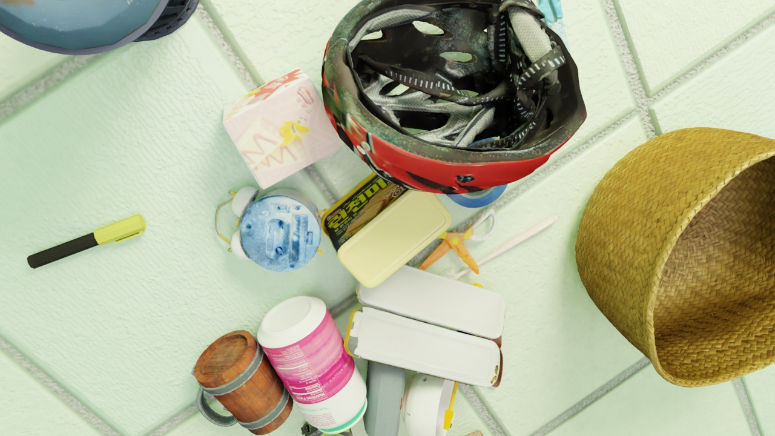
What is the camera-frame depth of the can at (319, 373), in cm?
68.7
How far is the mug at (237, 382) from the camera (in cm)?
68.4
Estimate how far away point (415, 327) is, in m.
0.684
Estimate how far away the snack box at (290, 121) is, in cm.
56.9
